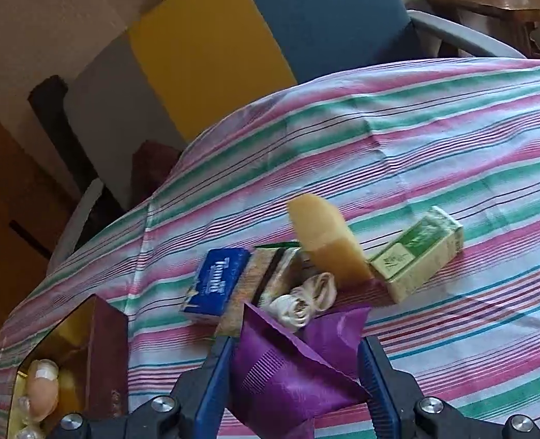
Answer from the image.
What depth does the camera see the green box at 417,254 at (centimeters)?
20.1 centimeters
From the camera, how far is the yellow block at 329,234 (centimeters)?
22.0 centimeters
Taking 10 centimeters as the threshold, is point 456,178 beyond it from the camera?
yes
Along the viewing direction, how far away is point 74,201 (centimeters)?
144.1 centimeters
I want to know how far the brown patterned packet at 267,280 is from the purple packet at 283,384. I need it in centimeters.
15.5 centimeters
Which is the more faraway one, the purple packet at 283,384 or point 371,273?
point 371,273
